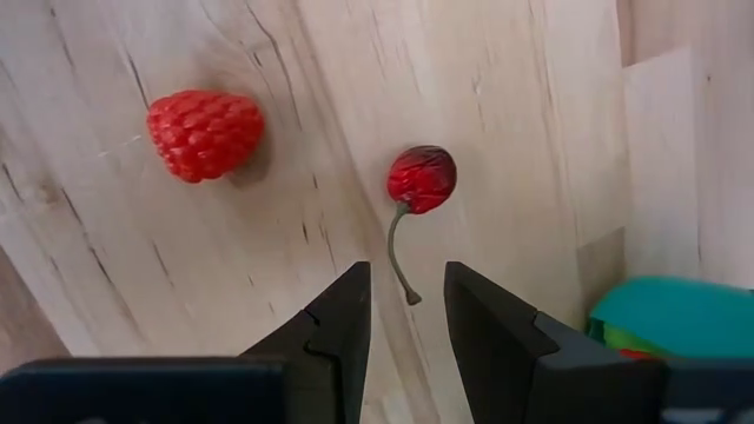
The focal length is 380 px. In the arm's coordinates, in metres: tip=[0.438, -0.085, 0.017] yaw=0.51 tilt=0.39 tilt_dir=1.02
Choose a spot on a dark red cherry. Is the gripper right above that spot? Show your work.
Dark red cherry: at (421, 177)
Going straight down, the gripper lands at: (381, 256)
Offset right in the picture ≈ 0.008 m
Offset up in the picture ≈ 0.029 m
Picture right, in the arm's axes = (cos(yaw), sin(yaw)) = (cos(0.51), sin(0.51)) = (0.873, 0.488)
Picture up, in the arm's axes = (-sin(yaw), cos(yaw)) = (-0.488, 0.873)
Move = offset right × picture right + offset up × picture up = 0.008 × (0.873, 0.488) + 0.029 × (-0.488, 0.873) = (-0.007, 0.029) m
Target = tip + move = (0.438, -0.085) + (-0.007, 0.029) = (0.431, -0.056) m
Distance to move = √((-0.007)² + 0.029²) = 0.030 m
Lined up (within 0.02 m)? 0.030 ≥ 0.02, so no
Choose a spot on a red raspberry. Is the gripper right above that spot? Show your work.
Red raspberry: at (203, 133)
Going straight down, the gripper lands at: (381, 256)
Offset right in the picture ≈ -0.053 m
Offset up in the picture ≈ 0.041 m
Picture right, in the arm's axes = (cos(yaw), sin(yaw)) = (cos(0.51), sin(0.51)) = (0.873, 0.488)
Picture up, in the arm's axes = (-sin(yaw), cos(yaw)) = (-0.488, 0.873)
Move = offset right × picture right + offset up × picture up = -0.053 × (0.873, 0.488) + 0.041 × (-0.488, 0.873) = (-0.066, 0.010) m
Target = tip + move = (0.438, -0.085) + (-0.066, 0.010) = (0.372, -0.075) m
Distance to move = √((-0.066)² + 0.010²) = 0.067 m
Lined up (within 0.02 m)? 0.067 ≥ 0.02, so no
